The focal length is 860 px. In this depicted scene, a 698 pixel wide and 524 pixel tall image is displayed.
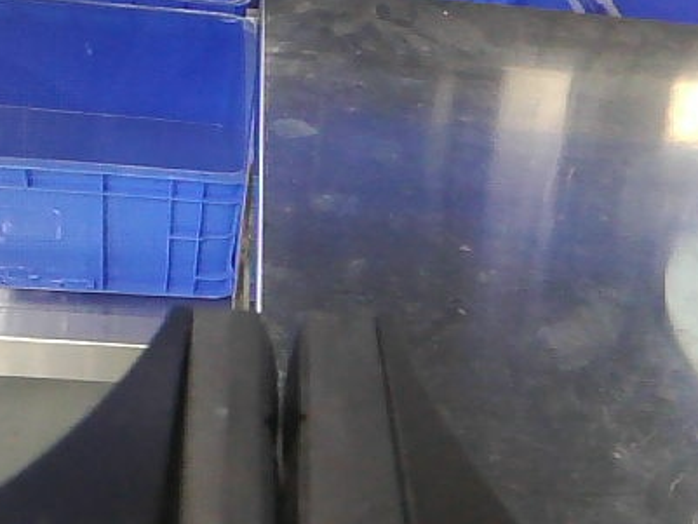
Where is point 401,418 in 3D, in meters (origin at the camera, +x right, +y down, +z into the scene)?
(0.006, 0.017, 0.096)

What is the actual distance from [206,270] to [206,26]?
339mm

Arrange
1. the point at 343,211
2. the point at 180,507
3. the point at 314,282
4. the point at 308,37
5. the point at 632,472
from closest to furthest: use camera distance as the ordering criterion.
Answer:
1. the point at 180,507
2. the point at 632,472
3. the point at 314,282
4. the point at 343,211
5. the point at 308,37

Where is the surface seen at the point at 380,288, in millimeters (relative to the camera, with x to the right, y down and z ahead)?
(13, 10, 352)

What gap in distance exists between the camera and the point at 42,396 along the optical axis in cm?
128.2

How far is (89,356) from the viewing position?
0.839m

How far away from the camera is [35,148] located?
102.7 cm

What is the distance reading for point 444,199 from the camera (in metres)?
0.403

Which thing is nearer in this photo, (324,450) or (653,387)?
(324,450)

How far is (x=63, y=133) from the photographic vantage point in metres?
1.059

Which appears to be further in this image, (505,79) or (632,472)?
(505,79)

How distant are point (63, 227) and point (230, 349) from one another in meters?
0.748

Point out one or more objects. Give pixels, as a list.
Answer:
- open blue bin (26, 150)

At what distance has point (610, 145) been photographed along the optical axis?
18.18 inches

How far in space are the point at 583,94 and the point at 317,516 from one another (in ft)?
1.482

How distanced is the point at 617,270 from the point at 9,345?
62.9cm

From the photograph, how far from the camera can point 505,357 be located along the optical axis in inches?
13.32

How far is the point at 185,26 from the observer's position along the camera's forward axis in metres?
1.022
